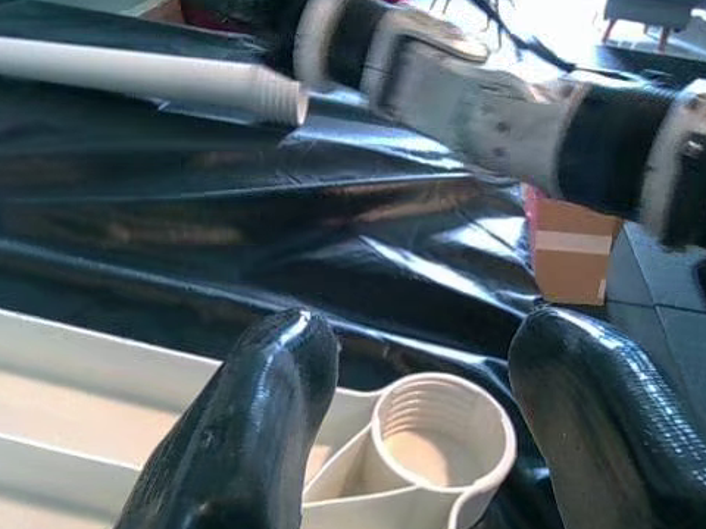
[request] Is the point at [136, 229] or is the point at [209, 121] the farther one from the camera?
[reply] The point at [209, 121]
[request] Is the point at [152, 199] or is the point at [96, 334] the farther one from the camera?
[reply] The point at [152, 199]
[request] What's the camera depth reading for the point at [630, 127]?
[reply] 9.5 inches
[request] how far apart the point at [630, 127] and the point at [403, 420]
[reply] 6.0 inches
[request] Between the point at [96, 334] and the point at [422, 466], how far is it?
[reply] 5.4 inches
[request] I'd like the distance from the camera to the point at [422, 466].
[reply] 8.9 inches
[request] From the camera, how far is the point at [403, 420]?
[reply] 9.4 inches
